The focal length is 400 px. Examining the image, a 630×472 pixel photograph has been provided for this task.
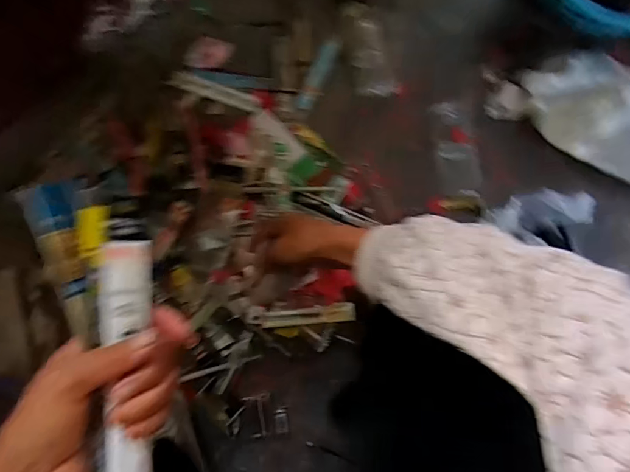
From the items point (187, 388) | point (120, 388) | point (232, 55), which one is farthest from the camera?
point (232, 55)

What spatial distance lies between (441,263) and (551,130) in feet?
1.758

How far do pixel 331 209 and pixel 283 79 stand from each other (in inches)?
9.62

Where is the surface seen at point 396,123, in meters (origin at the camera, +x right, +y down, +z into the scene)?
(0.133, -0.183, 0.654)

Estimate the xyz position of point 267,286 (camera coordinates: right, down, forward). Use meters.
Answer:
(-0.055, 0.058, 0.463)

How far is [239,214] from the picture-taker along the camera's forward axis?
0.650 meters

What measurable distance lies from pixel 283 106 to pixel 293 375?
1.452 ft

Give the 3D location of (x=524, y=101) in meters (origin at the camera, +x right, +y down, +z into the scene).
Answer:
(0.341, -0.220, 0.654)

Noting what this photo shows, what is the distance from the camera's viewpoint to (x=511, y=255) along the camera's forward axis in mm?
248

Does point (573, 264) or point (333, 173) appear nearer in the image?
point (573, 264)

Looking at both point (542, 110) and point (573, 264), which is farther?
point (542, 110)

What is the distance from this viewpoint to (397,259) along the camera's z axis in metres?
0.285

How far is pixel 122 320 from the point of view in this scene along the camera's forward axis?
24.4cm

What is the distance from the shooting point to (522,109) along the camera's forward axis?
656 mm

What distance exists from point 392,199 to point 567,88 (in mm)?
323

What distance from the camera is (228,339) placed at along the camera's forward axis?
25.11 inches

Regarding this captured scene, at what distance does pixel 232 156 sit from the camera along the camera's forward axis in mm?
669

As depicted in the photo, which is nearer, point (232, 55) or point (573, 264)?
point (573, 264)

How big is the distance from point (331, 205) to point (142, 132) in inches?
13.27

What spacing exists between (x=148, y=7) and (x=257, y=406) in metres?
0.701

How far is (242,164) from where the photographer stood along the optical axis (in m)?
0.666

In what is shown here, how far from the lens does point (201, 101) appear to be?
69.5 cm

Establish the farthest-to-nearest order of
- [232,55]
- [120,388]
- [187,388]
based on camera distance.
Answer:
[232,55]
[187,388]
[120,388]
